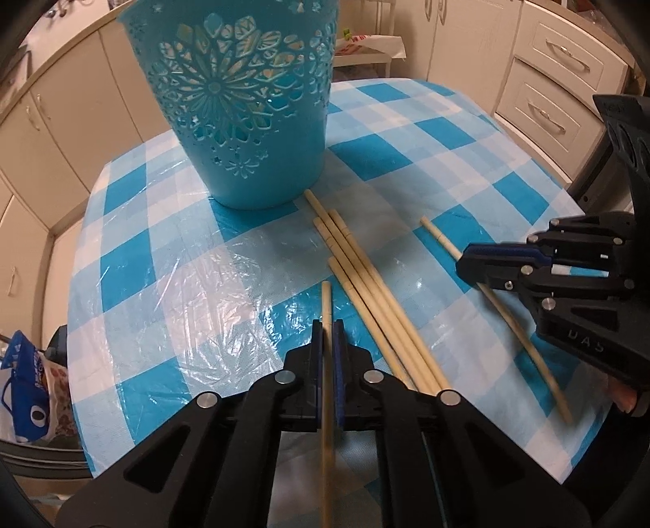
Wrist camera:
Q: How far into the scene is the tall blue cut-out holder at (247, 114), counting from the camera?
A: Roughly 10.3 cm.
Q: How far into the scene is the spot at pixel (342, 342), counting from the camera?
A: Roughly 10.1 cm.
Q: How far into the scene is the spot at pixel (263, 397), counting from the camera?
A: Roughly 6.7 cm.
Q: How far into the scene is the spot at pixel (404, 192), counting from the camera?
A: Roughly 18.1 cm.
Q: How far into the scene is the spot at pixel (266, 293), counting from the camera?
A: Roughly 14.1 cm.
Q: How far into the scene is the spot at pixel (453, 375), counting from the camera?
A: Roughly 11.4 cm.
